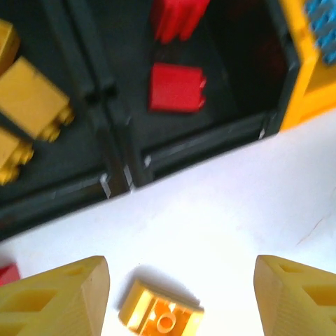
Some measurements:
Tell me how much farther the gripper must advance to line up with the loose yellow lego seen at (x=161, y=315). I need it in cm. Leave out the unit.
6.7
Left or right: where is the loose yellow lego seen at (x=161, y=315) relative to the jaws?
left
